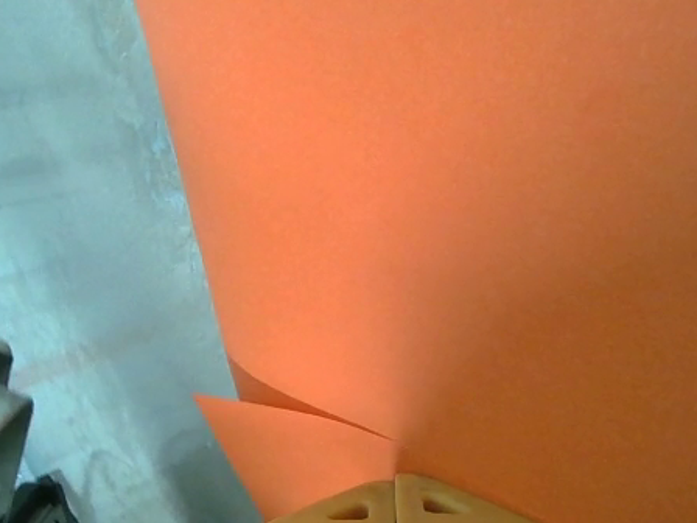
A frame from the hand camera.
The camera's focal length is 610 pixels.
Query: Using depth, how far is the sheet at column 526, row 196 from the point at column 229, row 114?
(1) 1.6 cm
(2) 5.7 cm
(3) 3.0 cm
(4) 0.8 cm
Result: 2
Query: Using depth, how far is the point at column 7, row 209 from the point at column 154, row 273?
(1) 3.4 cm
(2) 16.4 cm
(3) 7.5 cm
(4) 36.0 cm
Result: 2
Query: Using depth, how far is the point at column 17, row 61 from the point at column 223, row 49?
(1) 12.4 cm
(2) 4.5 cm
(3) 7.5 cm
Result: 1
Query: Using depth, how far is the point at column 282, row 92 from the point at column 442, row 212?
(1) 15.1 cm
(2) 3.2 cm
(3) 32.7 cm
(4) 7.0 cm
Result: 2
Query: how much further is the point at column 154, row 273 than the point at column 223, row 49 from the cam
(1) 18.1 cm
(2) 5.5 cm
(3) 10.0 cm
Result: 2
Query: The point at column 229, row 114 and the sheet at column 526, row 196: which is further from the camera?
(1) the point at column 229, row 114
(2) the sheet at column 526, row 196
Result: 1
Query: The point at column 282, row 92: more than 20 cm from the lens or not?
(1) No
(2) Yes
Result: 1
